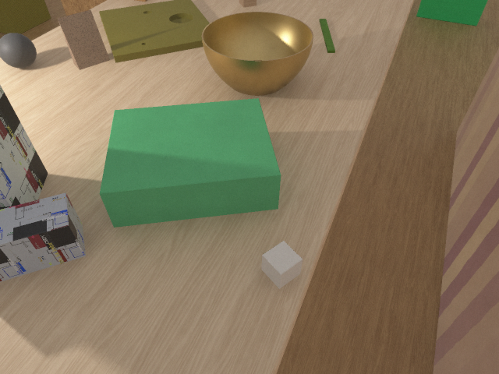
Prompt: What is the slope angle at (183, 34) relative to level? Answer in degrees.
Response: 0°.

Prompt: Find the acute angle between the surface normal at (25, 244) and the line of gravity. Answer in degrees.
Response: 90°.

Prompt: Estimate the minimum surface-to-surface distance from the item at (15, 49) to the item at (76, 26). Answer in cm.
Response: 5.7 cm.

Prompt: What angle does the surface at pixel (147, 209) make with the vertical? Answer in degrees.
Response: 0°.

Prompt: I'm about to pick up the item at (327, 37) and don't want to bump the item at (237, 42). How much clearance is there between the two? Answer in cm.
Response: 9.3 cm.

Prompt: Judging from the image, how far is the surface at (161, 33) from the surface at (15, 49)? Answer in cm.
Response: 25.0 cm.

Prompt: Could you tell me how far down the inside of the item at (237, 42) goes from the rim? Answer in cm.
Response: 7.0 cm.

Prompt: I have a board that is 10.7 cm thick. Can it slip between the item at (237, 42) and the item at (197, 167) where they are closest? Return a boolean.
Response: False

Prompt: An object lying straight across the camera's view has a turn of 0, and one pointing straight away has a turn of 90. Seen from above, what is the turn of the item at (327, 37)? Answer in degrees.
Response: 89°.

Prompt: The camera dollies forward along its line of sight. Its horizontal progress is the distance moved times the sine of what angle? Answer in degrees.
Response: 44°.

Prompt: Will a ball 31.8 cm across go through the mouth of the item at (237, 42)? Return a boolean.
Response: False

